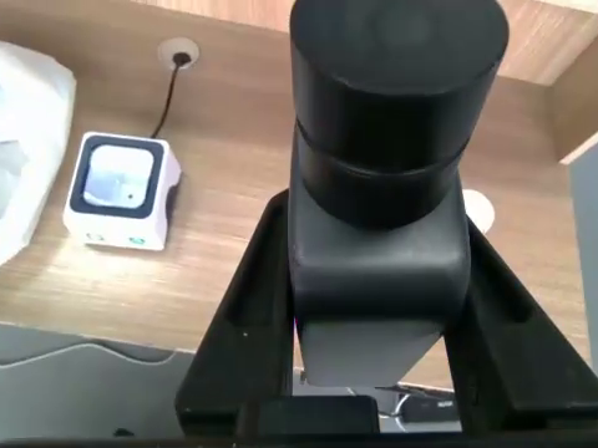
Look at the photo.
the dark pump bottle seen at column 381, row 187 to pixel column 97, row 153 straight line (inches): 18.2
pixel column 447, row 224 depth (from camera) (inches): 3.2
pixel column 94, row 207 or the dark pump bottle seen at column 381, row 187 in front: dark pump bottle seen at column 381, row 187
